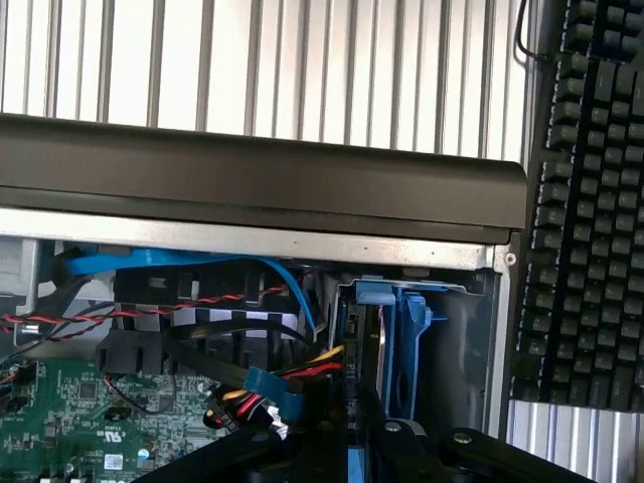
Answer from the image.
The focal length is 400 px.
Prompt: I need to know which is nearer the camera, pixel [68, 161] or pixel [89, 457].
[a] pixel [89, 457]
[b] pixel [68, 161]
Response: [b]

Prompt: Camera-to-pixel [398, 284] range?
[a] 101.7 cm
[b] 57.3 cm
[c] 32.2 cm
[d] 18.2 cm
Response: [d]

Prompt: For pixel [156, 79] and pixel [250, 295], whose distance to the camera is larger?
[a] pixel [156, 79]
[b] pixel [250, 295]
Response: [a]

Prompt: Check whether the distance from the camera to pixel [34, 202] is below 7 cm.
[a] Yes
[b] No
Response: [b]

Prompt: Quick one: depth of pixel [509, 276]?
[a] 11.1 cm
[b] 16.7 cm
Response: [b]

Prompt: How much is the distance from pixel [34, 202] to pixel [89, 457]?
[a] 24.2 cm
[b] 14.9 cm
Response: [a]

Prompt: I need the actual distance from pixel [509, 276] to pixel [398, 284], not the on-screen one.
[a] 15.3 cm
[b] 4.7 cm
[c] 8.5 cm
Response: [b]

